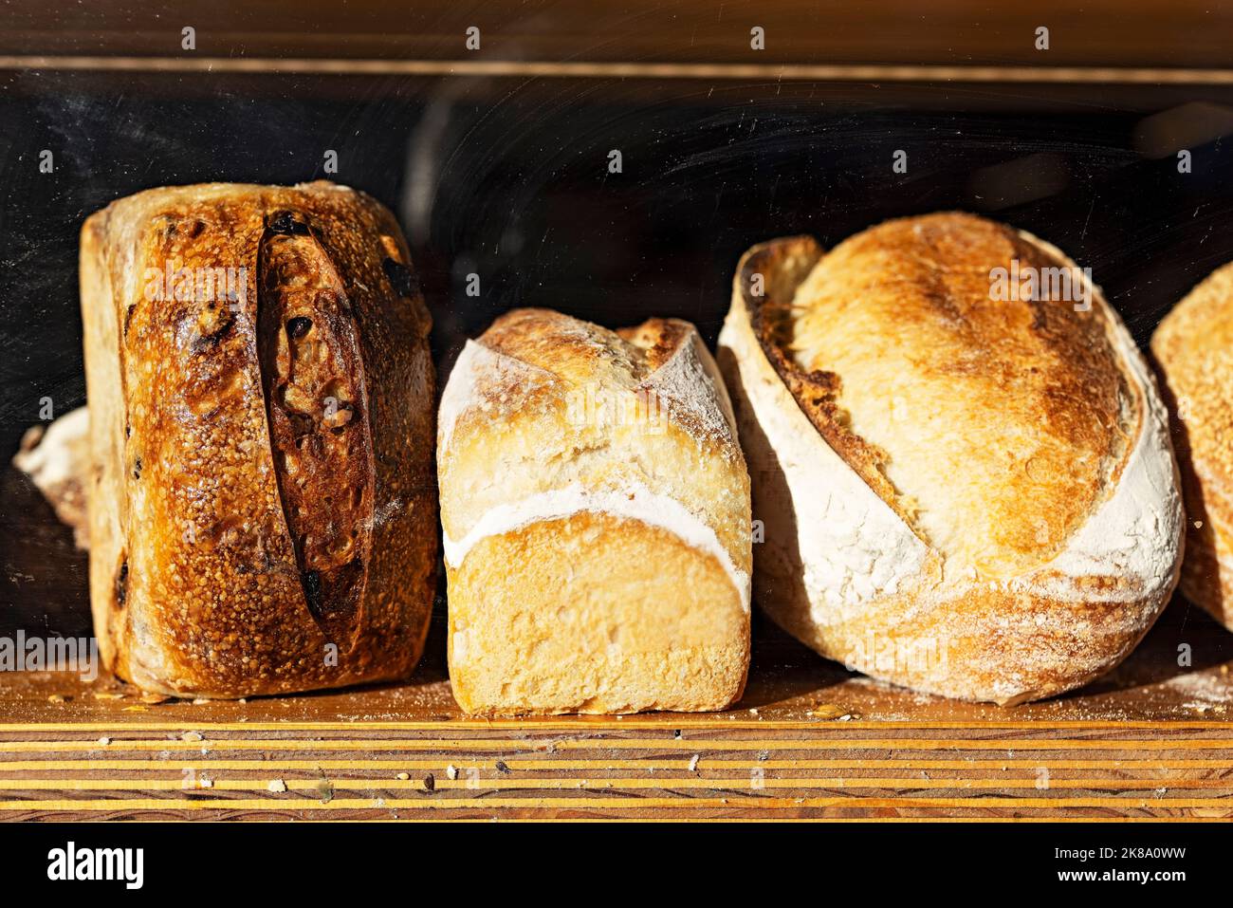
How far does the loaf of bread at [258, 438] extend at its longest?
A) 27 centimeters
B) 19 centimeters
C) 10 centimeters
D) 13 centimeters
B

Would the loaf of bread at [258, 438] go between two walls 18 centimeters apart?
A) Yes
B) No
A

